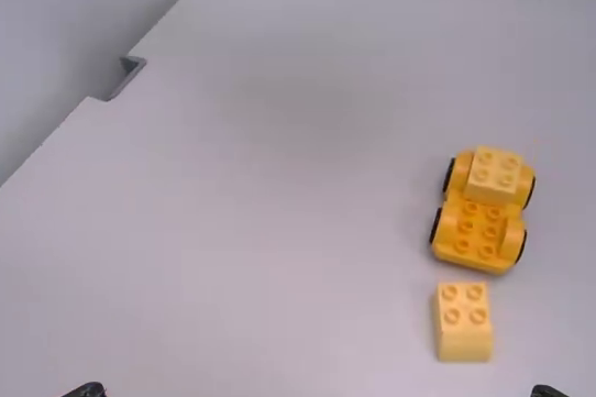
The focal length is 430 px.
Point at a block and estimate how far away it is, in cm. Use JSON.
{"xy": [460, 304], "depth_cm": 27.4}
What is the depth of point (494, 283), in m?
0.301
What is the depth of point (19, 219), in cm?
36.4
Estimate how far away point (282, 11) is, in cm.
46.7
